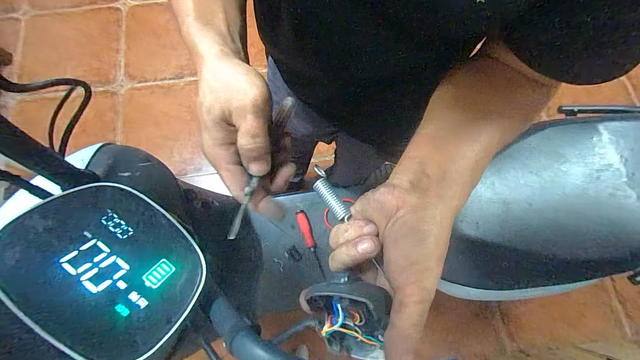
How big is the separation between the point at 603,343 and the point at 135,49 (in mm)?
2362

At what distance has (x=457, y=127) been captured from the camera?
245 mm

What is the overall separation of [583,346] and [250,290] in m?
1.26

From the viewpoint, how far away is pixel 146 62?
1.40 meters

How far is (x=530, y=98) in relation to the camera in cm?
26.6

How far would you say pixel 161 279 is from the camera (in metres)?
0.26

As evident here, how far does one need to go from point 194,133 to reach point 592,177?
4.406 ft

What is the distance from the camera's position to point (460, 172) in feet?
0.74

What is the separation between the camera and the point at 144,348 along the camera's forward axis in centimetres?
23.1

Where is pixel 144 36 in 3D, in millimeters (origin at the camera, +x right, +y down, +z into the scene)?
(-877, -719, 1448)

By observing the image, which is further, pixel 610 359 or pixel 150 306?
pixel 610 359

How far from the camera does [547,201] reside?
1.714 ft

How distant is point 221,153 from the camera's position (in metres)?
0.22

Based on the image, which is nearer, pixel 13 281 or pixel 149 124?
pixel 13 281

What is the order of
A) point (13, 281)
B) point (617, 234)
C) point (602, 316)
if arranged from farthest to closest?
1. point (602, 316)
2. point (617, 234)
3. point (13, 281)

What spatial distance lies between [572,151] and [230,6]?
0.63 m

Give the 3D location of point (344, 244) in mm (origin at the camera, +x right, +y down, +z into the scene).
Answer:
(18, 49, 218)

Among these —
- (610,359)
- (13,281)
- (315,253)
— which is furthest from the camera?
(610,359)

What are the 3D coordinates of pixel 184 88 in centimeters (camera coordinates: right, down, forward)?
(-63.7, -43.2, 135.9)

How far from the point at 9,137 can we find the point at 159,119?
1153mm

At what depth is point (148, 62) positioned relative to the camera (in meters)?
1.40

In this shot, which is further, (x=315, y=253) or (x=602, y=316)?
(x=602, y=316)

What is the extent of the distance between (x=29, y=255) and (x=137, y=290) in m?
0.08
